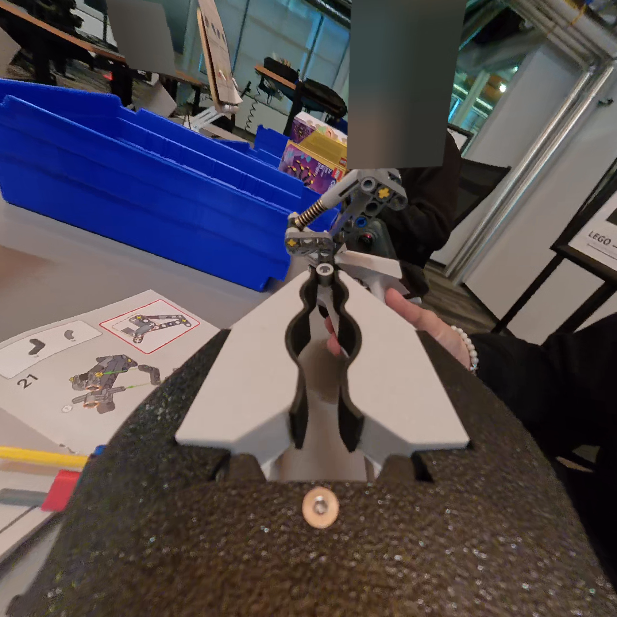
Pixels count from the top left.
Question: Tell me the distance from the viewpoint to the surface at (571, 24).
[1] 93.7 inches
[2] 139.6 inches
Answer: 1

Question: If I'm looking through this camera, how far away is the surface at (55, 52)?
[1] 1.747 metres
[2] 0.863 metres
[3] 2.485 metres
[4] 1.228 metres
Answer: 3

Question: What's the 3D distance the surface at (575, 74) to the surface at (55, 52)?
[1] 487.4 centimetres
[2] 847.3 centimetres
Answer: 1

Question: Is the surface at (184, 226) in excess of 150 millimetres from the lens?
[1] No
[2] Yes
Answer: 2

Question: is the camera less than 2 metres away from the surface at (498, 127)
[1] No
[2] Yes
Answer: 1

